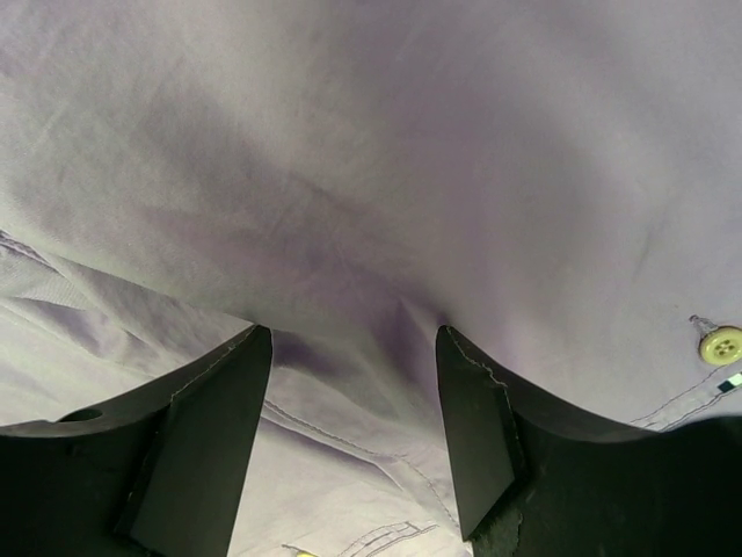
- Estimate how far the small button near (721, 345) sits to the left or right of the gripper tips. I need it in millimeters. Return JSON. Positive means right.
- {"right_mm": 131}
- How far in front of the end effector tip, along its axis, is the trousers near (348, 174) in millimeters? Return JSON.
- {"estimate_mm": 27}
